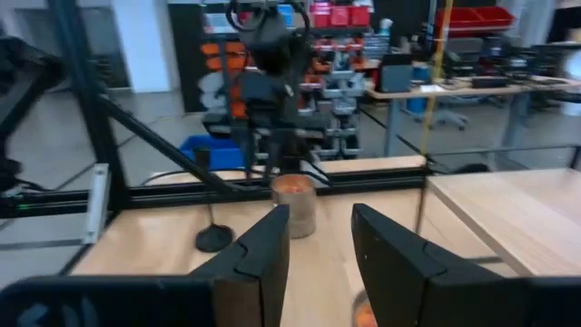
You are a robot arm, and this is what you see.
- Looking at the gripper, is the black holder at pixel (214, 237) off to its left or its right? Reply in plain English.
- Horizontally, the black holder at pixel (214, 237) is offset from the gripper to the left.
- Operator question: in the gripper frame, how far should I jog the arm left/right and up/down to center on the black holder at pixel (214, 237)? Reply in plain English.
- The alignment correction needed for the black holder at pixel (214, 237) in the gripper frame is 0.143m to the left and 0.236m down.
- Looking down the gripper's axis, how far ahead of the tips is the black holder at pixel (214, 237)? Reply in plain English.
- Only counting the approach direction, the black holder at pixel (214, 237) is forward of the fingertip plane by 0.329m.
